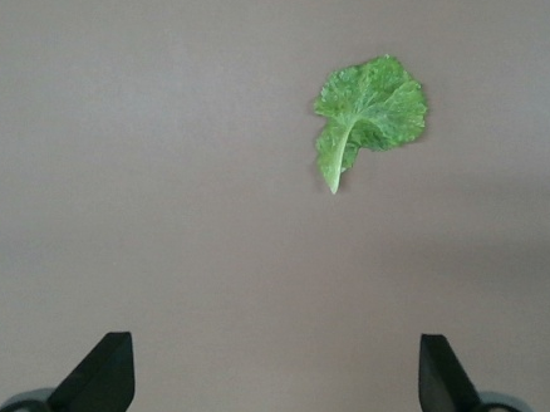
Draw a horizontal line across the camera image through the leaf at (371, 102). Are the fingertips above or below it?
below
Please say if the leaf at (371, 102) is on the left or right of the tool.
right
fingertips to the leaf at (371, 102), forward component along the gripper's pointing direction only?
424 mm
